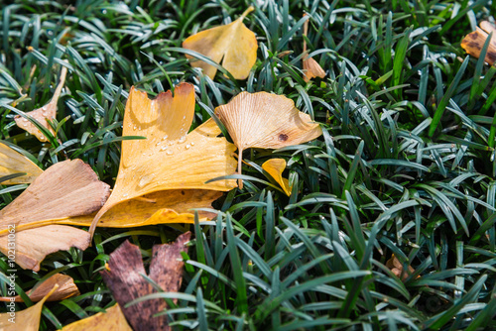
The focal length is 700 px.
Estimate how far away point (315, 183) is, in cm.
31.6
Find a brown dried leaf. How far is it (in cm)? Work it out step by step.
Position in the image: (265, 122)
Endpoints: (215, 113), (321, 130)
Size in the image = √((321 - 215)² + (130 - 113)²) = 107 px
True size ≈ 4.9 cm
Distance = focal length × true size / size in the image = 700 × 4.9 / 107 = 32.1 cm
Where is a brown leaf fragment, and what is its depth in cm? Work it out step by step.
Position in the image: (43, 112)
Endpoints: (30, 133), (66, 68)
Size in the image = √((66 - 30)² + (133 - 68)²) = 74 px
True size ≈ 3.7 cm
Distance = focal length × true size / size in the image = 700 × 3.7 / 74 = 35.0 cm
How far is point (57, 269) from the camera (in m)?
0.299
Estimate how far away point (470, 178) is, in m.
0.323
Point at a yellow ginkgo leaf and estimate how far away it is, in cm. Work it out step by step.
Position in the image: (169, 153)
Endpoints: (91, 232), (192, 87)
Size in the image = √((192 - 91)² + (232 - 87)²) = 177 px
True size ≈ 7.9 cm
Distance = focal length × true size / size in the image = 700 × 7.9 / 177 = 31.2 cm
